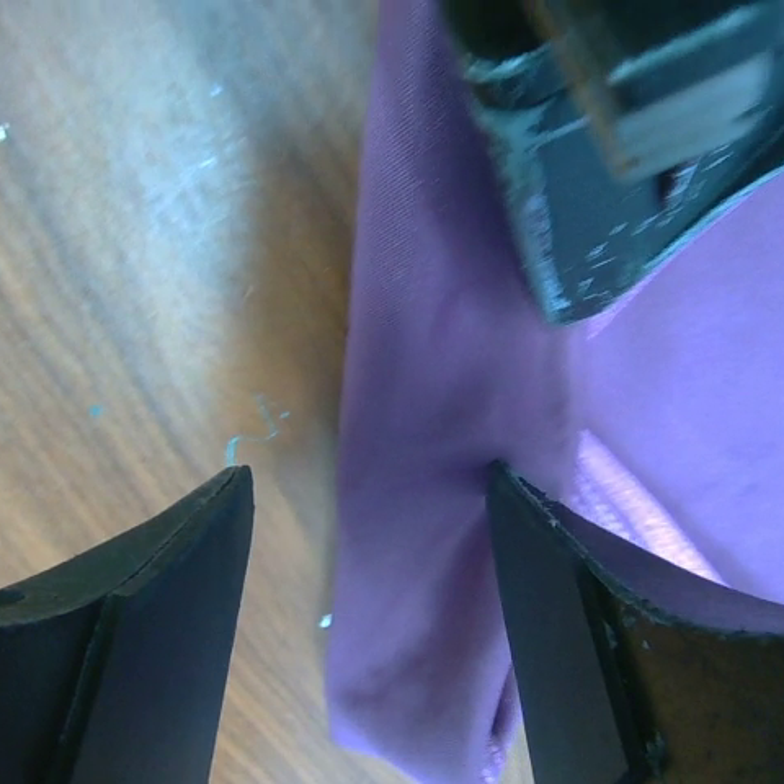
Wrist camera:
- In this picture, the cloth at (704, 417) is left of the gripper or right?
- right
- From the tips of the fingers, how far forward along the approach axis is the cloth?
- approximately 1.7 centimeters
